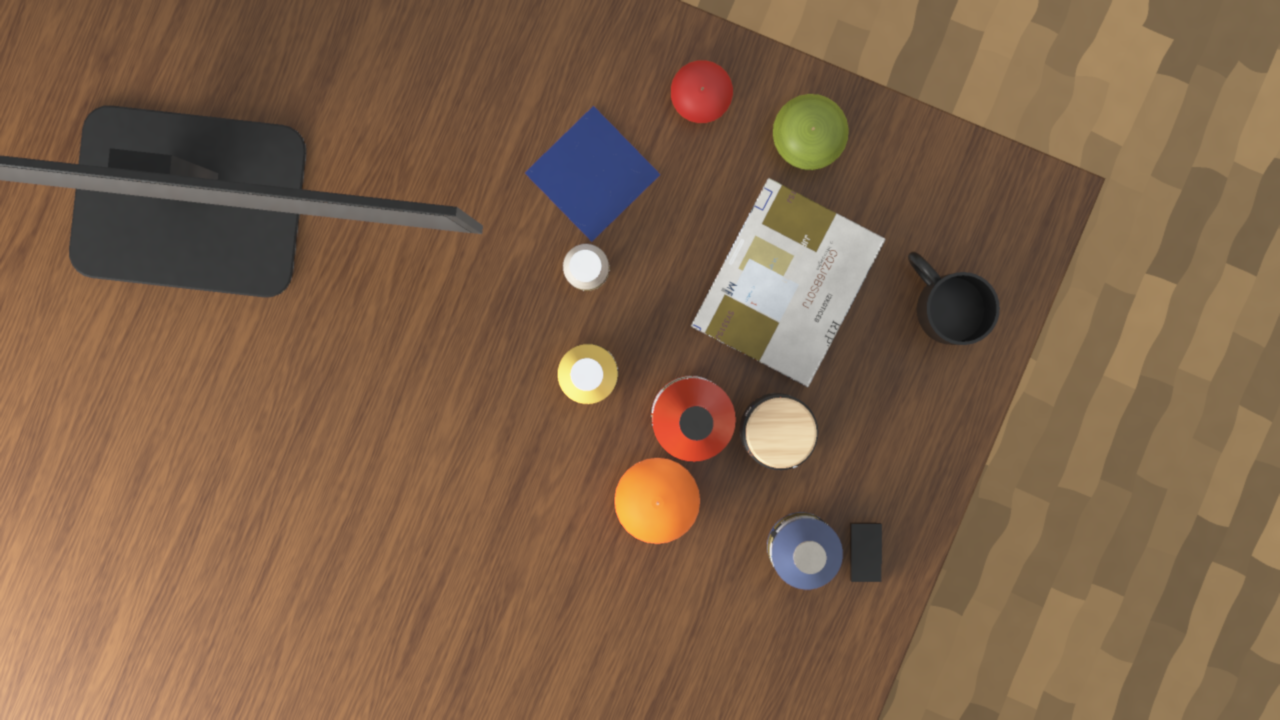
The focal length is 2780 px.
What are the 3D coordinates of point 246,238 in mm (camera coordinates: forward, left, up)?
(2722, 385, 119)

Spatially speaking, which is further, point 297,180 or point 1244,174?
point 1244,174

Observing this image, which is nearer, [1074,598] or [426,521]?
[426,521]

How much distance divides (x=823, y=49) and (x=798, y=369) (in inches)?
33.45

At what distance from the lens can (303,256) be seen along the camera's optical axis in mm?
2732

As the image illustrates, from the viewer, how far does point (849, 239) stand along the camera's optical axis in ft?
8.876

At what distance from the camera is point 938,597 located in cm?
346.0

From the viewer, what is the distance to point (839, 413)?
107.62 inches

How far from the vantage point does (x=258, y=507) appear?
2.734 m

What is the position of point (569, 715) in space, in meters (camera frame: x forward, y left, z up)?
(2.736, 0.069, -0.349)

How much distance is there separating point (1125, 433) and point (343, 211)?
1.399 metres

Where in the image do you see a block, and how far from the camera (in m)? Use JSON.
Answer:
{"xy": [865, 552], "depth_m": 2.715}

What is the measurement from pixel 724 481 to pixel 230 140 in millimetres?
588

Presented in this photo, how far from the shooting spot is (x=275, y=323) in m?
2.733

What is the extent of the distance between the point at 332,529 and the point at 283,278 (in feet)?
0.823

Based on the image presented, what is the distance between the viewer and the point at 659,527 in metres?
2.664

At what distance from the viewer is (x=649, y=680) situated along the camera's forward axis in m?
2.735
